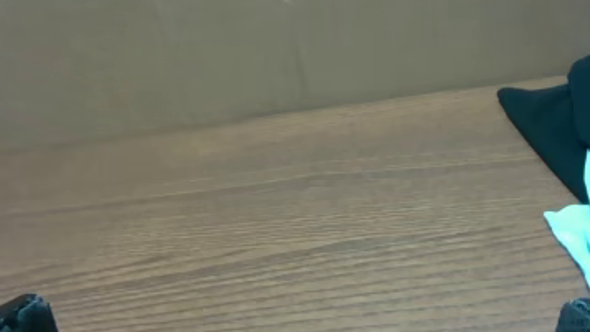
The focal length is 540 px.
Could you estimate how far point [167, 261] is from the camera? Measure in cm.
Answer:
Around 44.2 cm.
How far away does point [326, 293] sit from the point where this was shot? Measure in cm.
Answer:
Around 36.9 cm.
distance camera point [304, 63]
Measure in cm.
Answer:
Around 61.8 cm.
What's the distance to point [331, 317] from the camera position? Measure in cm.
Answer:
Around 34.9 cm.
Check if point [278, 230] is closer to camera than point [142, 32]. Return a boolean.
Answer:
True
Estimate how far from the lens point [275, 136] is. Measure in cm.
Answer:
Around 60.1 cm.
